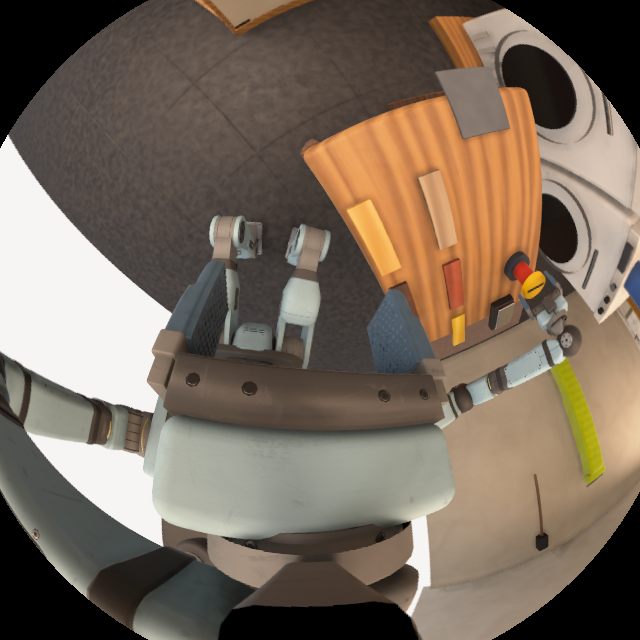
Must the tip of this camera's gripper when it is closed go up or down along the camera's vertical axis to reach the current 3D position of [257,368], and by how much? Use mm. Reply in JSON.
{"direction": "down", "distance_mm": 28}

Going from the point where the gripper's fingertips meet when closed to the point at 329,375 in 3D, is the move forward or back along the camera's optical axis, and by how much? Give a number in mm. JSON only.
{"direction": "back", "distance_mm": 61}

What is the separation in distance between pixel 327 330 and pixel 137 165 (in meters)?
1.99

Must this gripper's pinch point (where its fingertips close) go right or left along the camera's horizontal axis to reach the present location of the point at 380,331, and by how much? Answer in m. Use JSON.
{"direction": "right", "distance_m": 0.046}

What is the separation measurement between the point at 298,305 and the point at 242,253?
41.9 cm

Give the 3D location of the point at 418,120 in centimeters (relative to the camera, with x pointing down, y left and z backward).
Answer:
(-33.6, -16.6, -23.2)

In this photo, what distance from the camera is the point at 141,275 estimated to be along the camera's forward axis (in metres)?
1.36

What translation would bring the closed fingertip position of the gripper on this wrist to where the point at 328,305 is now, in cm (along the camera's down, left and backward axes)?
(-10.3, -7.7, -161.4)

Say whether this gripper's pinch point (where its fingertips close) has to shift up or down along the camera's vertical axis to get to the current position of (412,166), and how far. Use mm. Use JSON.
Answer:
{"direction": "up", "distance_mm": 262}

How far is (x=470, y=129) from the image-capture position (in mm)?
219

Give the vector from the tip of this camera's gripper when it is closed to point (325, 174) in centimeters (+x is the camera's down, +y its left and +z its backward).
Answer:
(-23.7, -1.8, -18.8)

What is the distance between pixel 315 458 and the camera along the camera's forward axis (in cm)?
4.9

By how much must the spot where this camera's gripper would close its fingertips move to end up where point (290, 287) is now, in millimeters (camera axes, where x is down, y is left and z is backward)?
(-102, 95, -631)

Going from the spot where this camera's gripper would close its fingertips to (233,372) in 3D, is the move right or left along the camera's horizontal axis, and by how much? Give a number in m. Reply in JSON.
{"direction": "left", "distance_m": 0.017}

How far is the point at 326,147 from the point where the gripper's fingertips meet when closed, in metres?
0.31

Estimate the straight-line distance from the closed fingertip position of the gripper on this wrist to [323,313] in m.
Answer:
1.68

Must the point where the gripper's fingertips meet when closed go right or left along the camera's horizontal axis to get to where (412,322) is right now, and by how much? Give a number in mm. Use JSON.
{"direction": "right", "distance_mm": 57}

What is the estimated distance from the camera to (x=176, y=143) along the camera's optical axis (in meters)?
0.74

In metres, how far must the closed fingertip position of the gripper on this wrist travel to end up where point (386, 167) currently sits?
0.33

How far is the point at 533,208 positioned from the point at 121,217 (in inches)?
82.83
